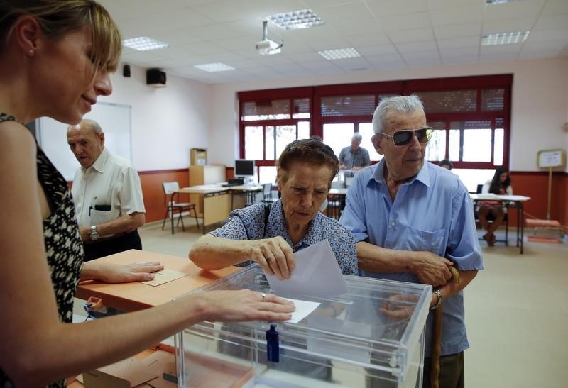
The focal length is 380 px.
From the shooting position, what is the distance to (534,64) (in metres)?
7.34

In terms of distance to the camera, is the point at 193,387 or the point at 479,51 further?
the point at 479,51

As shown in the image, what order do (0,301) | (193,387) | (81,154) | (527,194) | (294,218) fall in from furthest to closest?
(527,194) → (81,154) → (294,218) → (193,387) → (0,301)

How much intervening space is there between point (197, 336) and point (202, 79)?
9.33 m

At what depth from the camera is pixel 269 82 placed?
31.3ft

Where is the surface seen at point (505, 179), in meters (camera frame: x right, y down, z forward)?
(3.94, -0.26, 6.80)

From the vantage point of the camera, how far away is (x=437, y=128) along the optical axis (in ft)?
26.4

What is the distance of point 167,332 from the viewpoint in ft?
1.99

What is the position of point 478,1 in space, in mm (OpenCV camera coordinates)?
(2297, -2284, 4527)

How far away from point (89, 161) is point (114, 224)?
467mm

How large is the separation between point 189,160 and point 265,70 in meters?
2.88

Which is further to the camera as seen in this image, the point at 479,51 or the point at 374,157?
the point at 374,157

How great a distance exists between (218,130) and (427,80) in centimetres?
524

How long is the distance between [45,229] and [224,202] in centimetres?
718

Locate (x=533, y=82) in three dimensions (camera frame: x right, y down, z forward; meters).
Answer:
(4.81, -2.15, 7.38)

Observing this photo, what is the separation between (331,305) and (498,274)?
4697 mm

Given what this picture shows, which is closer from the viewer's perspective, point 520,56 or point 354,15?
point 354,15

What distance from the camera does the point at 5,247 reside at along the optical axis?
504 mm

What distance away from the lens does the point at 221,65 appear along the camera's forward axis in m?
8.05

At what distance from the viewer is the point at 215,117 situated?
33.4 feet

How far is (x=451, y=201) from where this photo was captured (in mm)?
1470

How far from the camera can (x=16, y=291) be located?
1.67ft

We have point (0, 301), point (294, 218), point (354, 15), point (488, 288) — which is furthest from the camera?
point (354, 15)
